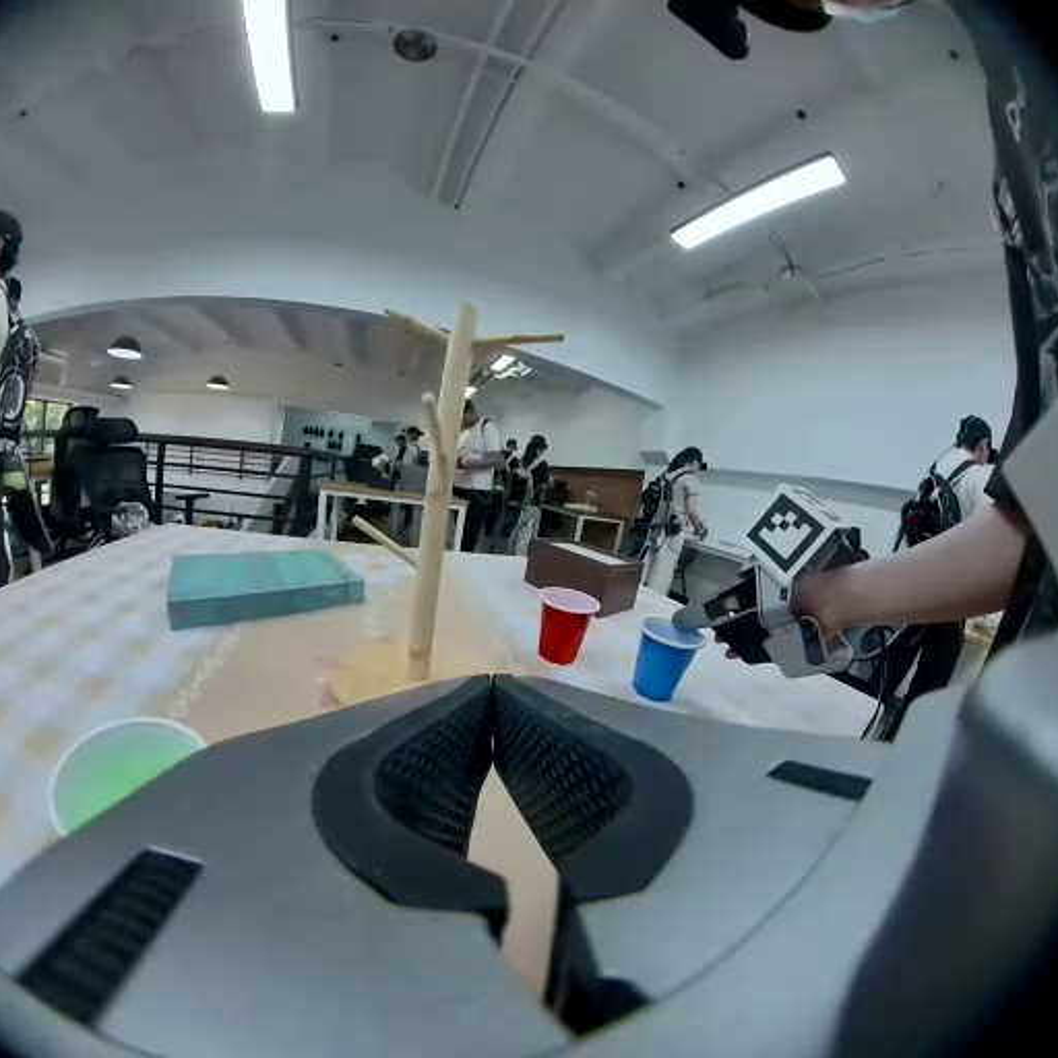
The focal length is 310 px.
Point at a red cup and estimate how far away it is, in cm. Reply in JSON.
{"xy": [567, 612], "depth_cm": 33.8}
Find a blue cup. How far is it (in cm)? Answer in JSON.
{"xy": [668, 647], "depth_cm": 29.1}
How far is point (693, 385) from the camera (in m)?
3.259
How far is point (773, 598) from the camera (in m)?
0.207
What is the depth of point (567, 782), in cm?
6.4
